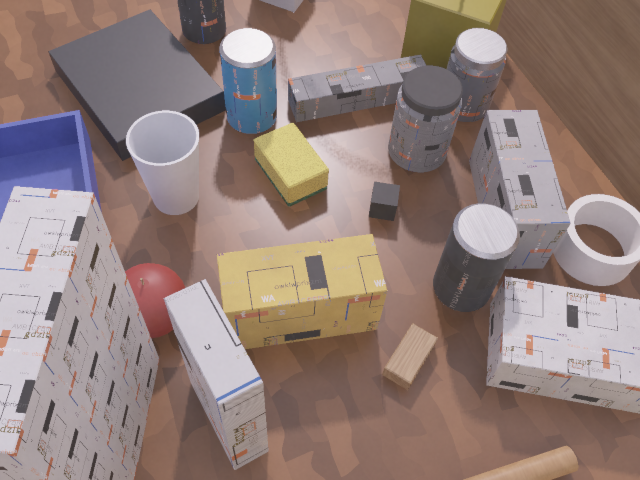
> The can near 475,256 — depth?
66.6 cm
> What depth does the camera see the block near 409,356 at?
71.0 cm
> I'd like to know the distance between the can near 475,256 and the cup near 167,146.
37.5 cm
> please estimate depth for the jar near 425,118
78.3 cm
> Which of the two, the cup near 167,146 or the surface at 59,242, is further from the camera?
The cup near 167,146
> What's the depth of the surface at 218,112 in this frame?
90.4 cm
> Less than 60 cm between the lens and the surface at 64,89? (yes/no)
No
